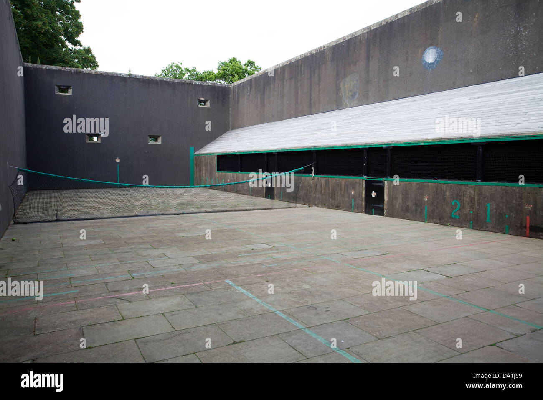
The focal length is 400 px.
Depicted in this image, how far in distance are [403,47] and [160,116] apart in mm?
20641

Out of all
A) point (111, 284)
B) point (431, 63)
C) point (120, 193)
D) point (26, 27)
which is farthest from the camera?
point (26, 27)

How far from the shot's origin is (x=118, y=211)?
17.1 metres

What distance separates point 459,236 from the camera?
37.0ft

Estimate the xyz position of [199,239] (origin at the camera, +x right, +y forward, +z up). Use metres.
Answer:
(-1.97, 10.83, -1.08)

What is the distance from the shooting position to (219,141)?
108 ft

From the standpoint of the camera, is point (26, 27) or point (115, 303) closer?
point (115, 303)

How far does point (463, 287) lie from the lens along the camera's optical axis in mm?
6621

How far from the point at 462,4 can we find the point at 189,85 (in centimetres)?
2314

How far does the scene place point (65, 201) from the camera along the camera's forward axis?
21281mm

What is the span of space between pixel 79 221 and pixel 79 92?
18.8 m

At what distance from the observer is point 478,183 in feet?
40.0

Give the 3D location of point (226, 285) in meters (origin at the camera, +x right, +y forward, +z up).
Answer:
(-0.76, 6.68, -1.45)

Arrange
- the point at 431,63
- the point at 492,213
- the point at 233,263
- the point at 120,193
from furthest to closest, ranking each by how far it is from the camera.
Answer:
the point at 120,193, the point at 431,63, the point at 492,213, the point at 233,263

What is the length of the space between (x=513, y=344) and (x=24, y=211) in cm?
1730

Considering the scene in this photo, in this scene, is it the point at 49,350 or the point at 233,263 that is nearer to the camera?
the point at 49,350

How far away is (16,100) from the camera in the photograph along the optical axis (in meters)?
19.2

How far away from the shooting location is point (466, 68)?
50.4ft

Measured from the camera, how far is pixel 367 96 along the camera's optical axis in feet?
66.2

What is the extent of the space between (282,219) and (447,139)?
20.6 ft

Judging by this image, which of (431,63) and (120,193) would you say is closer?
(431,63)

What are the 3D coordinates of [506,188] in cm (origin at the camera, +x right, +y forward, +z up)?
(685, 1151, 35)

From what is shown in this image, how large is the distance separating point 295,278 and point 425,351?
10.2 feet
